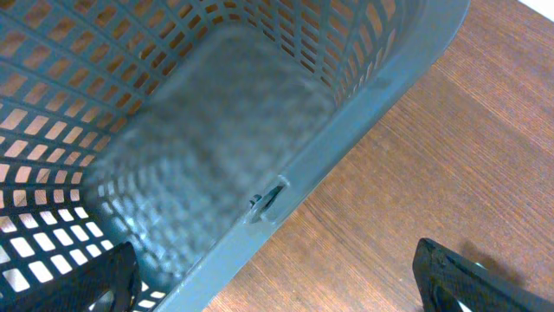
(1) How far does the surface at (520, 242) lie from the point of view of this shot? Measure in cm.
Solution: 35.5
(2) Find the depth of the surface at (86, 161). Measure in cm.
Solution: 40.1
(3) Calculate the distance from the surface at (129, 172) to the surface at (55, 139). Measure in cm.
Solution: 9.9
